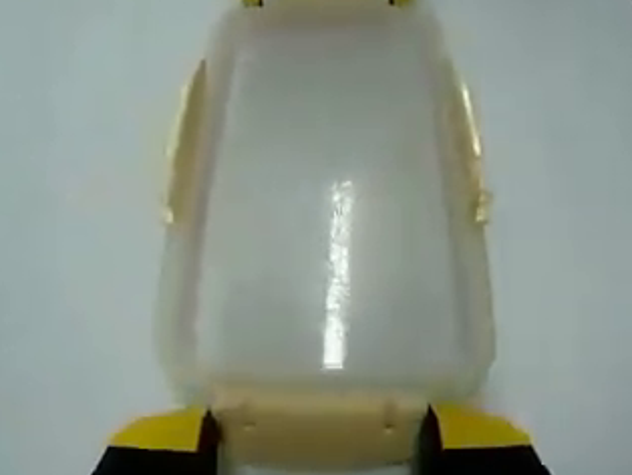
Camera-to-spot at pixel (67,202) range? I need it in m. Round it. 0.17 metres
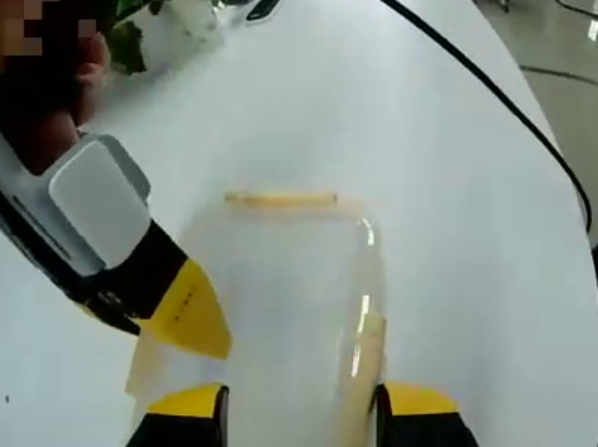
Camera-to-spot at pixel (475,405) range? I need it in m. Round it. 0.14 metres
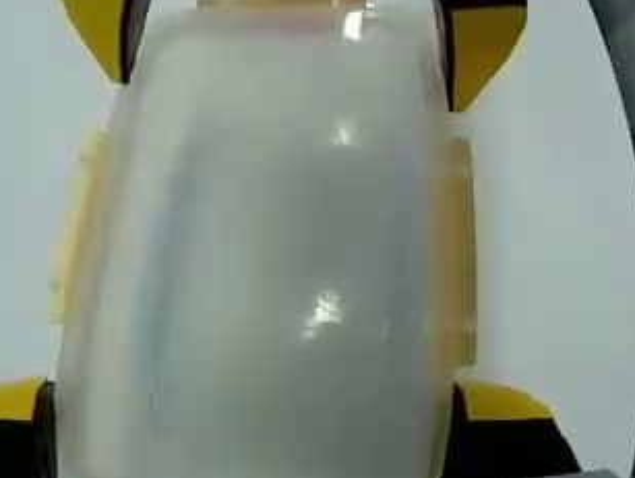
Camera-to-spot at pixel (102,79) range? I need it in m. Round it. 0.22 metres
